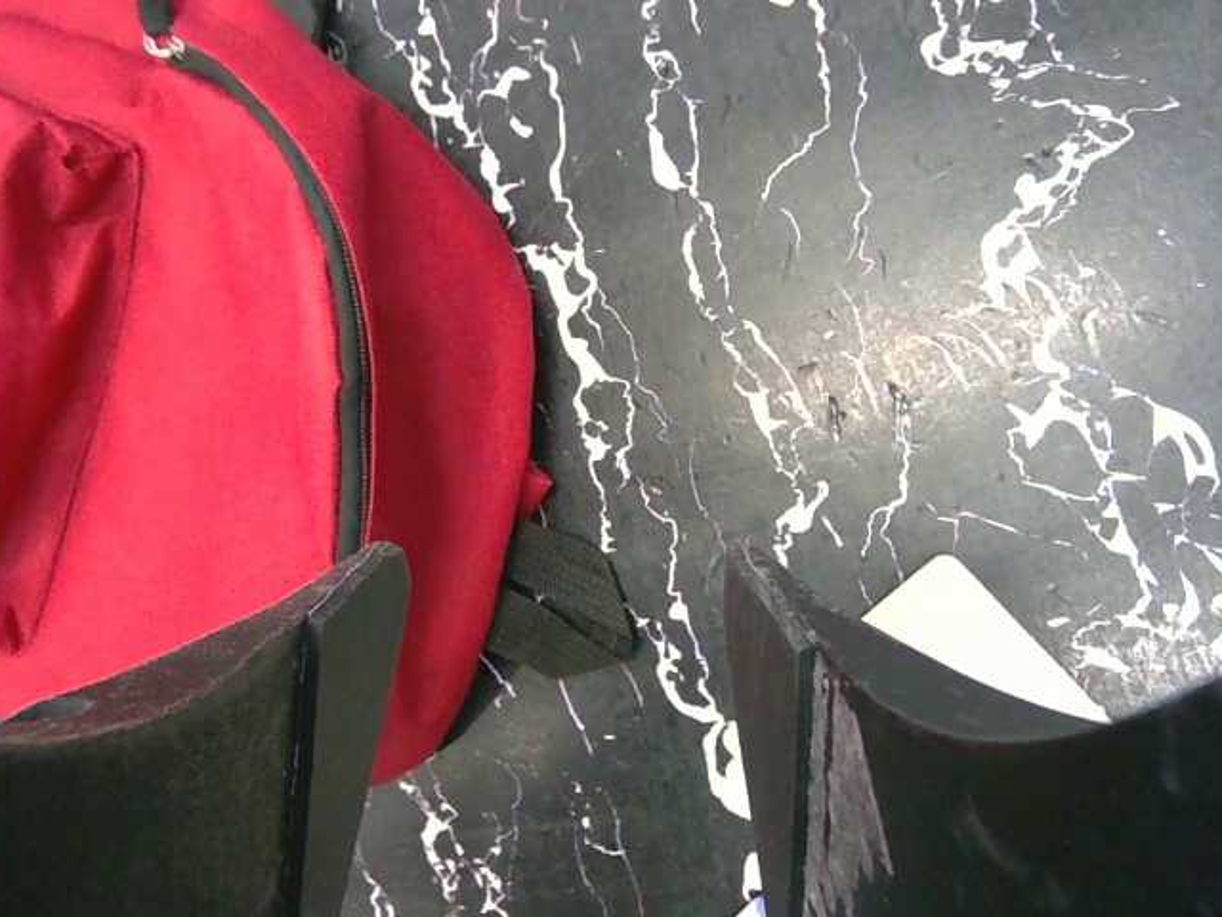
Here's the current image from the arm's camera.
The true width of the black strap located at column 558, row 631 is 5.1 cm.
